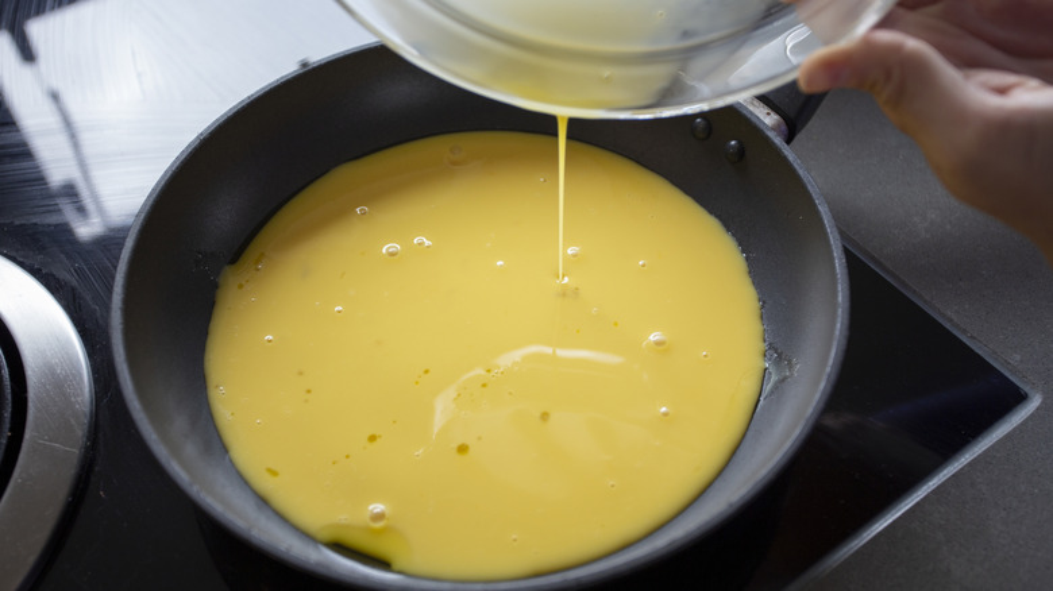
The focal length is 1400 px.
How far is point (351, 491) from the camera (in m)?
0.483
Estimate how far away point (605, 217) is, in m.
0.559
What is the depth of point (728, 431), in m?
0.497
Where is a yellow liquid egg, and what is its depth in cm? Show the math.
Pixel: (485, 355)
Edge pixels: (205, 371), (760, 339)
Span in the image = √((760 − 205)² + (371 − 339)²) = 556 px
Physical span ≈ 20.5 cm
Distance from the camera = focal length × physical span / span in the image = 1400 × 20.5 / 556 = 51.6 cm
